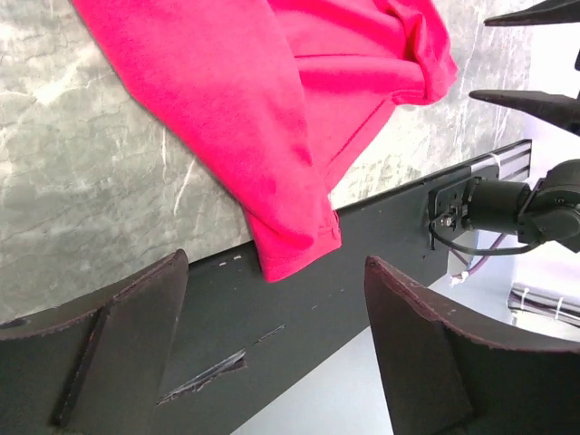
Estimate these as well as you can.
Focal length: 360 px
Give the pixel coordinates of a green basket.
The camera can't see the green basket from here.
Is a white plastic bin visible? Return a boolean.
False
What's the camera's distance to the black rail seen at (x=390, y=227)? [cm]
The black rail seen at (x=390, y=227) sits about 33.9 cm away.
